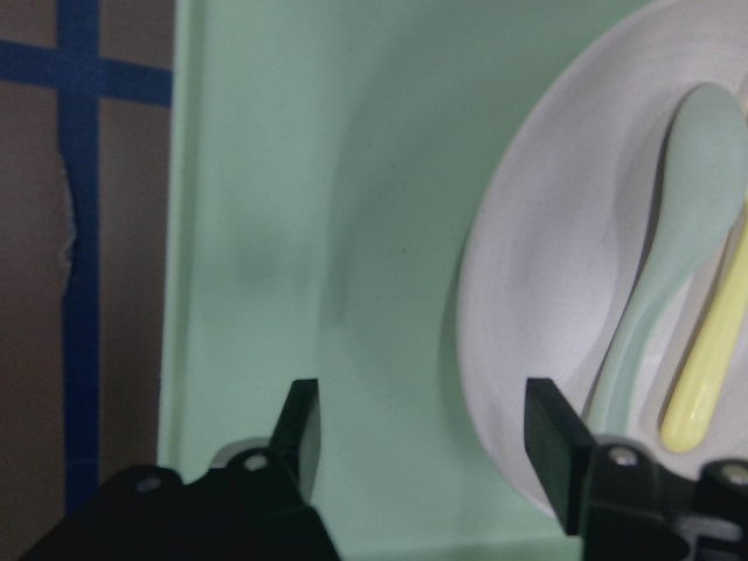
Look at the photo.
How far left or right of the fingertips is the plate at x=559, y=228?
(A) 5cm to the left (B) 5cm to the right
B

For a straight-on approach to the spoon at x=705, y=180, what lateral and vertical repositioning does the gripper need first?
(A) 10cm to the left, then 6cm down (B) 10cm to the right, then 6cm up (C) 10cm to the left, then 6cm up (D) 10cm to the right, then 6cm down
B

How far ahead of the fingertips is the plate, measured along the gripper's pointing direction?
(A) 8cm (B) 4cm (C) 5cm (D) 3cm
C

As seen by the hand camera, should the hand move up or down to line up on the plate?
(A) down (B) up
B

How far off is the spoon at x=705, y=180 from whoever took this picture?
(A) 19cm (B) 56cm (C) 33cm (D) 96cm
A

